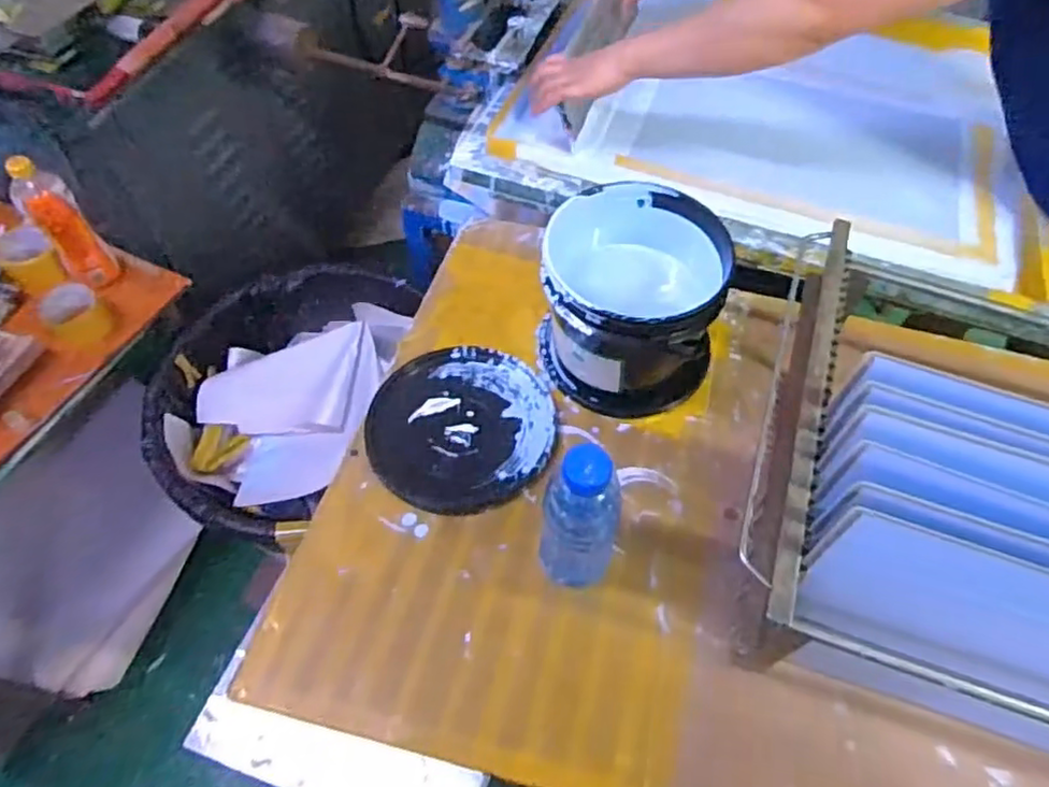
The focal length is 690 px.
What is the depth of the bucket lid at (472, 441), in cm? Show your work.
Edge pixels: (363, 431), (558, 431)
Actual size ~ 22.7 cm
Apparent size = 558 - 363 = 195 px
Distance from the camera = focal length * actual size / apparent size = 690 * 22.7 / 195 = 80.3 cm
